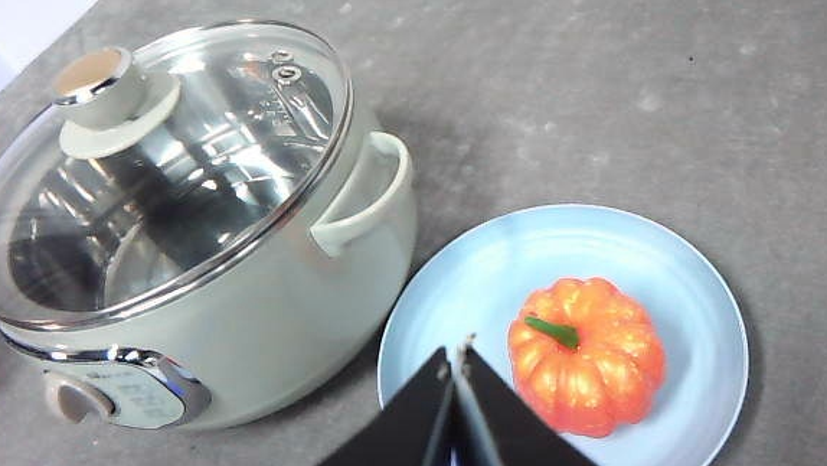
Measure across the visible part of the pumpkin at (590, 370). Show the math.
Physical size ~ 7.7 cm
Opposite edges: (552, 284), (616, 427)
Apparent size = sqrt((616 - 552)**2 + (427 - 284)**2) = 157 px
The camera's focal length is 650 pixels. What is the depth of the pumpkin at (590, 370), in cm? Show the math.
Depth = focal length * physical size / apparent size = 650 * 7.7 / 157 = 31.9 cm
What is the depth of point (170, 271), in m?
0.454
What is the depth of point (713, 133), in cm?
45.2
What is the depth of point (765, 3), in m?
0.522
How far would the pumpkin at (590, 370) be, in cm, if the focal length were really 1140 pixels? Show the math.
Depth = focal length * physical size / apparent size = 1140 * 7.7 / 157 = 55.9 cm
